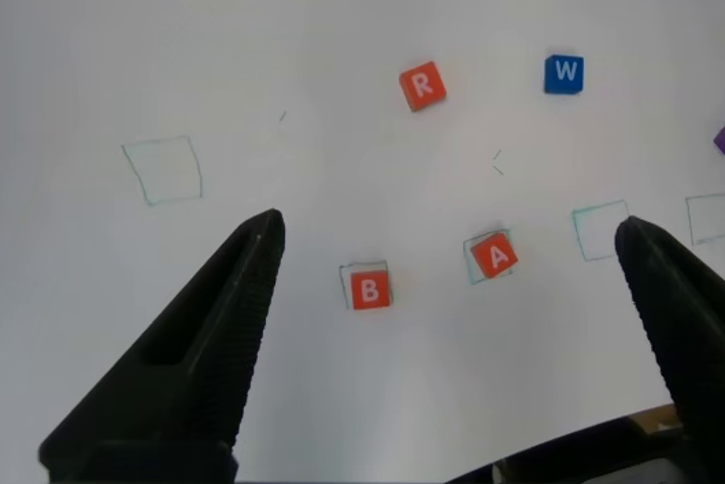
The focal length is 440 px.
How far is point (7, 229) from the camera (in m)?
0.330
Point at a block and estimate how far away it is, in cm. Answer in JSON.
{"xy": [422, 84], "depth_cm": 36.2}
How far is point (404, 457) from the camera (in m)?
0.394
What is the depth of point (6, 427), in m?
0.336
